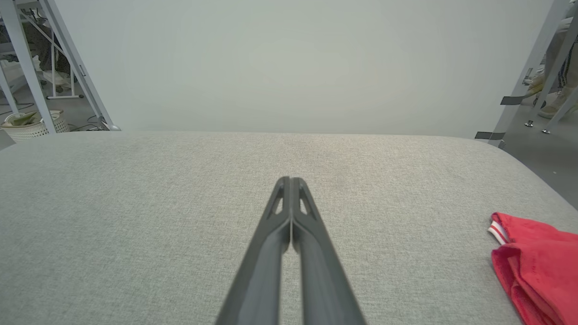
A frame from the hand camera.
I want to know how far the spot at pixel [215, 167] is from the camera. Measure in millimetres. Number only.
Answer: 358
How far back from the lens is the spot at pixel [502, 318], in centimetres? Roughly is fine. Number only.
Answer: 18
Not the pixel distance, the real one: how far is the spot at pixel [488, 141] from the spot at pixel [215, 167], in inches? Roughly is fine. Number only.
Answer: 26
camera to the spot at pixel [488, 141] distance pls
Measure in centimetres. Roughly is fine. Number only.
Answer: 60
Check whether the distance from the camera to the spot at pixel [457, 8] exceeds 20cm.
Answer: Yes.
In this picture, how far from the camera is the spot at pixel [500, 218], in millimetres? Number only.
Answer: 254
